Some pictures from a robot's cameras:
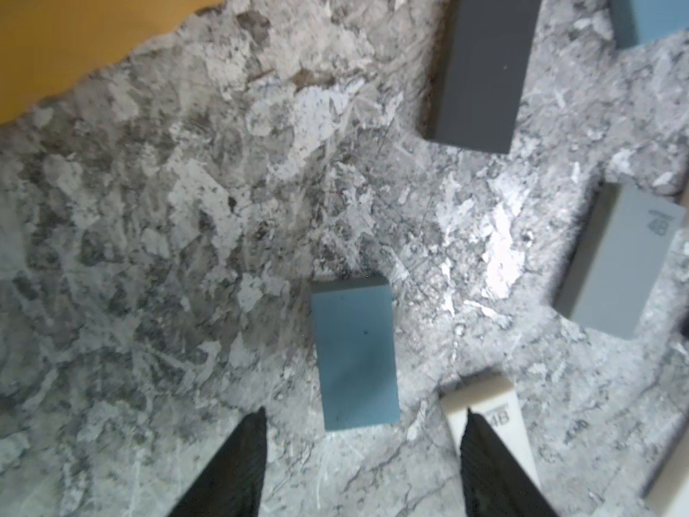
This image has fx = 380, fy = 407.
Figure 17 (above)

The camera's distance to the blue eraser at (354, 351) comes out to 0.118m.
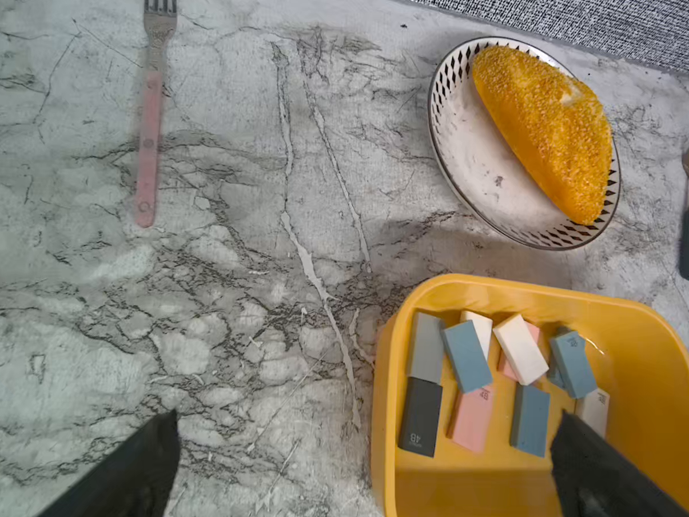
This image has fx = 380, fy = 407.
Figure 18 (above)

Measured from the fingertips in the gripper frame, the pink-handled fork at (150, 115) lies 0.151m to the left, 0.022m up and 0.219m forward.
